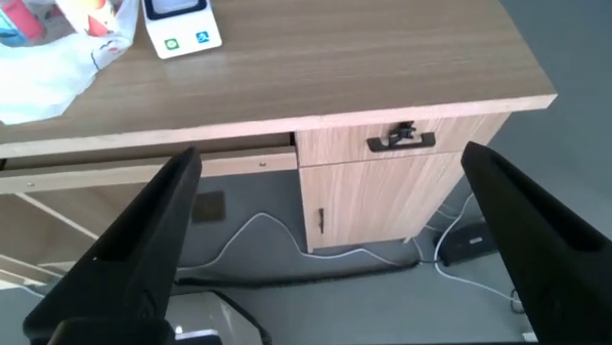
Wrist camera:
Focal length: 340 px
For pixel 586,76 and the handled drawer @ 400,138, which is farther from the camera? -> pixel 586,76
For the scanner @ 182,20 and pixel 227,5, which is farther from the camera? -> pixel 227,5
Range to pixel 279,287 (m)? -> 1.037 meters
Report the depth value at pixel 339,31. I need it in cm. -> 51.6 centimeters
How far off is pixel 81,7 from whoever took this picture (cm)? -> 42.2 centimeters
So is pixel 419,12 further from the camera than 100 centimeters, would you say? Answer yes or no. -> no
